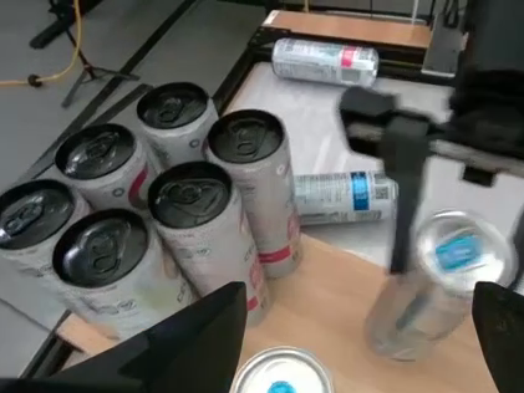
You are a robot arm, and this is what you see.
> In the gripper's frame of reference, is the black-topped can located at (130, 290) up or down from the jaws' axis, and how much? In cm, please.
Down by 5.3 centimetres
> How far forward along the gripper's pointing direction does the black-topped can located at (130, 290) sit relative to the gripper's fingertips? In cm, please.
9.9 centimetres
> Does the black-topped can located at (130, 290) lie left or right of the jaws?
Left
